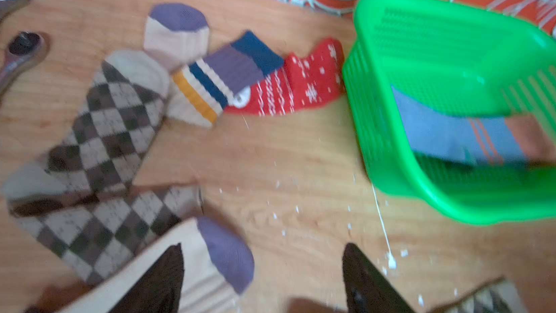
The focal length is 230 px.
In the gripper frame, how far must I translate up or down so I'm aligned with the cream sock at (212, 260) (millimetres)? Format: JSON Positive means down. Answer: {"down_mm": 106}
Horizontal alignment with the cream sock at (212, 260) requires moving which way, left or right? Format: JSON Answer: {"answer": "left"}
Along the approach vector, what's the offset from the TCP to the cream sock at (212, 260) (millimetres)? Format: JSON Answer: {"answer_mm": 70}
